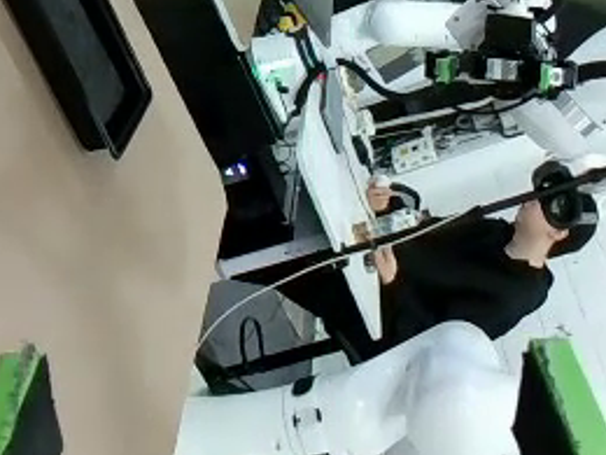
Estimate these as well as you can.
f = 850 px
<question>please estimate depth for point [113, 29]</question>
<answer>Approximately 761 mm.</answer>
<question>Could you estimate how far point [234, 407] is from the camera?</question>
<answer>Approximately 990 mm.</answer>
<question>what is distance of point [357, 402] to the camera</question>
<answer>Approximately 954 mm.</answer>
